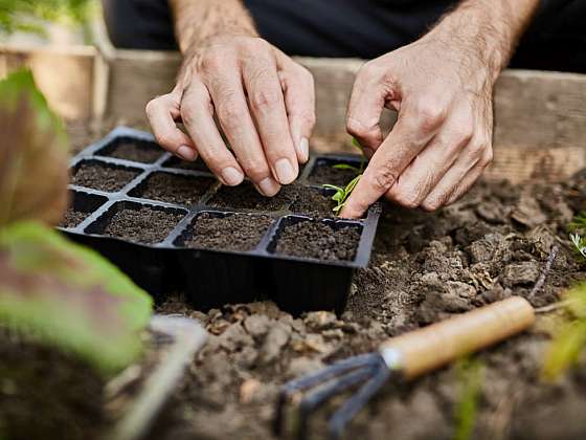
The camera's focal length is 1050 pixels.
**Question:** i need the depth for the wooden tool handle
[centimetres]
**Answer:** approximately 59.0 centimeters

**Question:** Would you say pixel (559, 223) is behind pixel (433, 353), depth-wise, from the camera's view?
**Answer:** yes

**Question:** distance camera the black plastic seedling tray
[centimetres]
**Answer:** approximately 73.4 centimeters

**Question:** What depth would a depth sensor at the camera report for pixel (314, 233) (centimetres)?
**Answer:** approximately 69.8 centimeters

